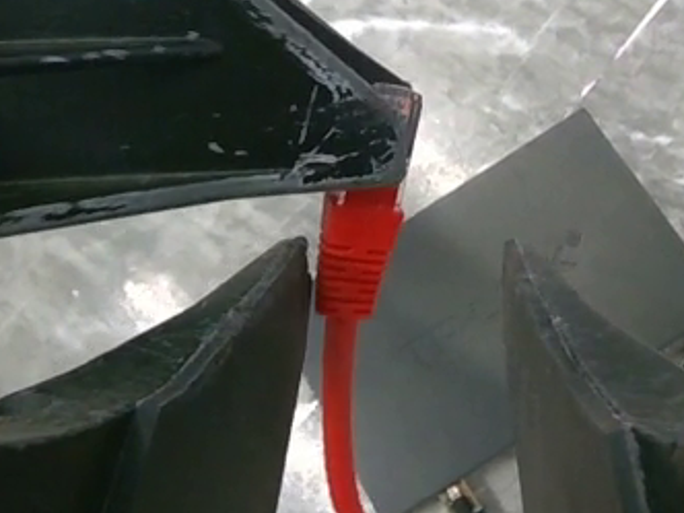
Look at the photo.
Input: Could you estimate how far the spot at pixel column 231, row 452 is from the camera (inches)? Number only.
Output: 3.7
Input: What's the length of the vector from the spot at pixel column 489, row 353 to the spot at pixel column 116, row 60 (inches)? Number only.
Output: 9.1
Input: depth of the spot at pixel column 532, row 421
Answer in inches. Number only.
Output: 3.9
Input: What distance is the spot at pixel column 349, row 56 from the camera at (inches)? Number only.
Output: 5.2
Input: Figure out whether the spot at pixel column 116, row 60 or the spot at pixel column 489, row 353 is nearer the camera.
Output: spot at pixel column 116, row 60
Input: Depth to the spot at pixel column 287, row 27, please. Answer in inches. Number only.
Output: 4.9
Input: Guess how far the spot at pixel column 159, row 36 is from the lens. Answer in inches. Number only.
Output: 4.8
